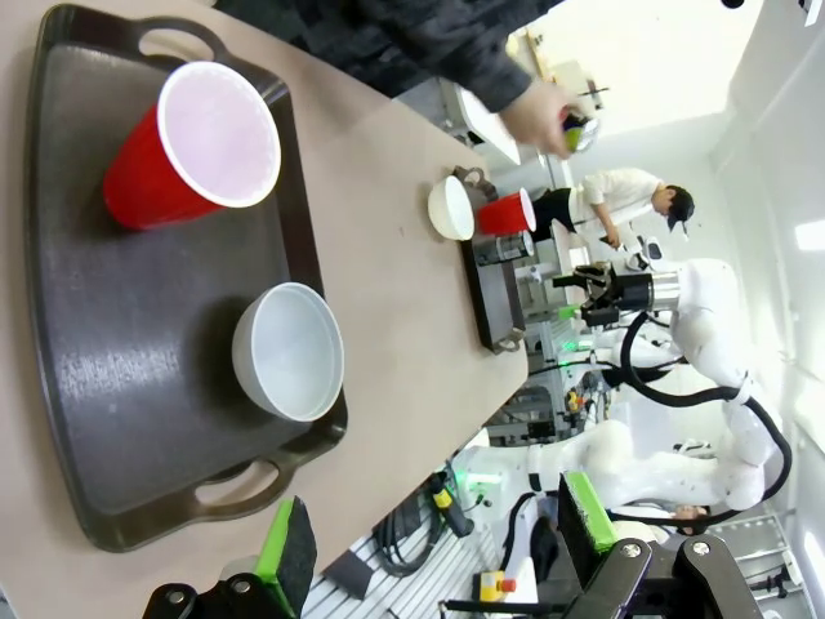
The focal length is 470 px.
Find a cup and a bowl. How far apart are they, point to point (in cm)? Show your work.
Cup: at (195, 142), depth: about 29.6 cm
Bowl: at (289, 350), depth: about 42.3 cm
Difference in the image plane: about 16.1 cm
Depth difference = 42.3 - 29.6 = 12.7 cm
Total distance = sqrt(difference in the image plane^2 + depth difference^2) = sqrt(16.1^2 + 12.7^2) = 20.5 cm
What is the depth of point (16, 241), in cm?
22.3
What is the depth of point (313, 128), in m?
0.565
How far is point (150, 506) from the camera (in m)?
0.291
